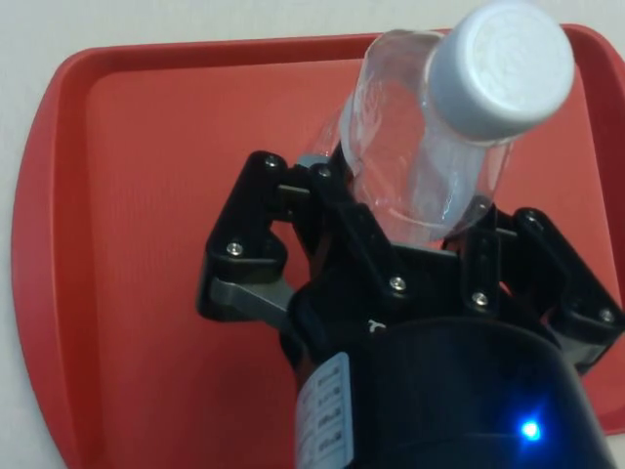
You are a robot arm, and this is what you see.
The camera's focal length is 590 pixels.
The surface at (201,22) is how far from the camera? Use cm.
38.2
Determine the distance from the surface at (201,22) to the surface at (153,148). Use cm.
8.8
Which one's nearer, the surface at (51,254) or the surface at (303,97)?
surface at (51,254)
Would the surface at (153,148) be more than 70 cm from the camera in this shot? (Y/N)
N
